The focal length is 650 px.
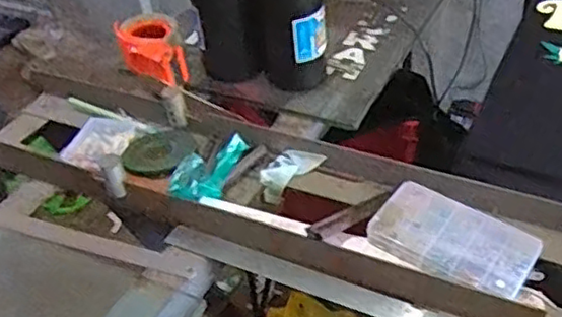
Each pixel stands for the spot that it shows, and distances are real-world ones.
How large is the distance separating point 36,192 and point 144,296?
10.49 inches

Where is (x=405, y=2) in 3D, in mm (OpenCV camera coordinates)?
(224, -274, 1179)

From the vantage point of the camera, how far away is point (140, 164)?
897 mm

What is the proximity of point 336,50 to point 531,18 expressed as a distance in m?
0.35

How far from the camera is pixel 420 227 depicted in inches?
28.31

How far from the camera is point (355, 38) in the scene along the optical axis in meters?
1.10

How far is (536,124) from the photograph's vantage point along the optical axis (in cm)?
87.3

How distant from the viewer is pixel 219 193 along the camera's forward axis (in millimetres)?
803

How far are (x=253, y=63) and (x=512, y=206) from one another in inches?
18.19

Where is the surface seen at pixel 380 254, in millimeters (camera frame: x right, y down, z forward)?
(112, 107, 708)

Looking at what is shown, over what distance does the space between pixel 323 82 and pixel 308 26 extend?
0.11 metres

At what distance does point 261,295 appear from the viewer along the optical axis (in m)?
1.78

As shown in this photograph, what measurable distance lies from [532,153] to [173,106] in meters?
0.49

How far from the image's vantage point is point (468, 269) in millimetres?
665

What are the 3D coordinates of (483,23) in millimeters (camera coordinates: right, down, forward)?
(653, -427, 2090)

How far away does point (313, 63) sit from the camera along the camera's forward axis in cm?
100.5

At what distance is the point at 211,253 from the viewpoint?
2.542ft
